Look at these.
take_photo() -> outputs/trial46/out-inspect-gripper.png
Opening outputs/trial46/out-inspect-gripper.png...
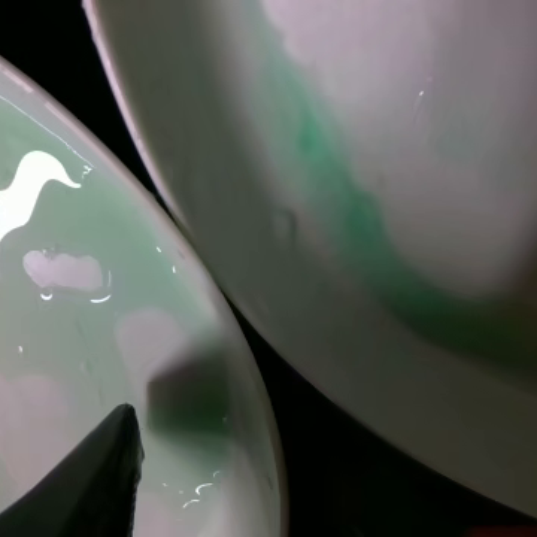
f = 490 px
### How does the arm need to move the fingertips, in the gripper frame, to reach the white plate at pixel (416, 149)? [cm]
right 3.1 cm; up 5.6 cm; forward 0.4 cm

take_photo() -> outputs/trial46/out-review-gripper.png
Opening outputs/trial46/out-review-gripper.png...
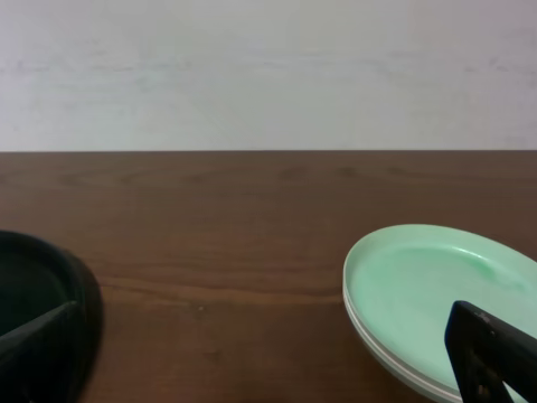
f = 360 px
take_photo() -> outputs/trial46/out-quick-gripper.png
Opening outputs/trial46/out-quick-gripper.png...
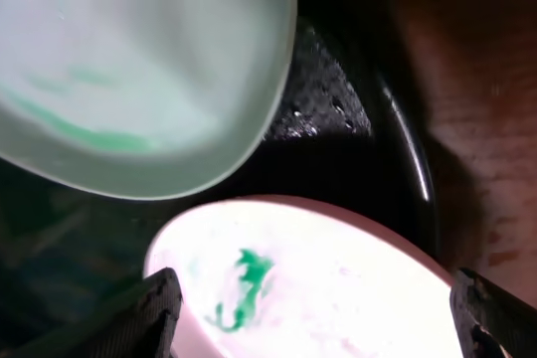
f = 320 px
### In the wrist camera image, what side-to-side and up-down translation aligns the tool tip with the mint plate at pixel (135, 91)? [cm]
left 7.4 cm; up 4.8 cm

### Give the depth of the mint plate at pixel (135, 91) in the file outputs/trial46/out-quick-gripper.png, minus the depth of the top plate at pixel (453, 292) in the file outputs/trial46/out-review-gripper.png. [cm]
-18.5 cm

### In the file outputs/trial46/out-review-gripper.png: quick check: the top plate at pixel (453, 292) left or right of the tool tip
right

